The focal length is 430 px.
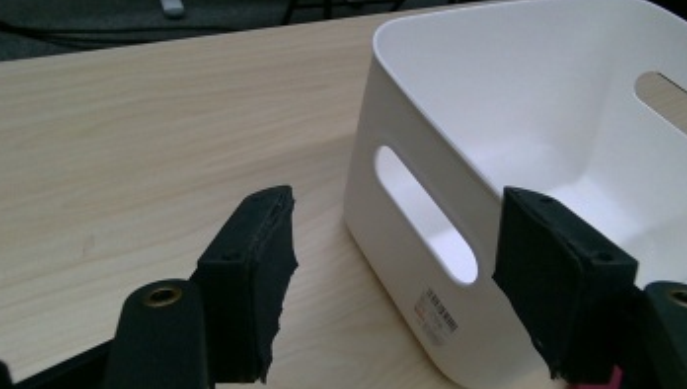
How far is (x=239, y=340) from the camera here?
0.08 m

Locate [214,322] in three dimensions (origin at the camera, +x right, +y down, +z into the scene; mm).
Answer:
(-22, 22, 75)

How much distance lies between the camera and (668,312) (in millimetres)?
59

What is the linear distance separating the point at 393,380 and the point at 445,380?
3.2cm

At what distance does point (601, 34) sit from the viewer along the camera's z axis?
1.082ft

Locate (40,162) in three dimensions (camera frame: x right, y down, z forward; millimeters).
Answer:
(-219, -23, 318)

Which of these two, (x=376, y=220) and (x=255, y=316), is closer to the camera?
(x=255, y=316)

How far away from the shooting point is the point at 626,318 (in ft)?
0.22

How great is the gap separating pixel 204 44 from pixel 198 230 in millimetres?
228

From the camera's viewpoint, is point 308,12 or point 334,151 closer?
point 334,151

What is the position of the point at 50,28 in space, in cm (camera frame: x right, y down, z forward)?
(-95.7, -54.2, 143.7)

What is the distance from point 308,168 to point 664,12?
29.0 centimetres

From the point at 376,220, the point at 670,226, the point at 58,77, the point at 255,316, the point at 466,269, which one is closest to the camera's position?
the point at 255,316

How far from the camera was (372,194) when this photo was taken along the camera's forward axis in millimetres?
253

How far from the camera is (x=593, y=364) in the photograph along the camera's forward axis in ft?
0.23

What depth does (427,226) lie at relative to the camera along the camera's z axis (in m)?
0.33

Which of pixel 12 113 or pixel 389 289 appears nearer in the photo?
pixel 389 289

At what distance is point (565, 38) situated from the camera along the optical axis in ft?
1.06

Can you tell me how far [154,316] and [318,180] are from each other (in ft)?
0.93

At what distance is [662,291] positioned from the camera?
0.06m

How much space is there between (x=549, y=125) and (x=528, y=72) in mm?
74

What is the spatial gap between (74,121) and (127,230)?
0.395ft

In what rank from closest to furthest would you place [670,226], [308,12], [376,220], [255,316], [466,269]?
[255,316], [376,220], [466,269], [670,226], [308,12]
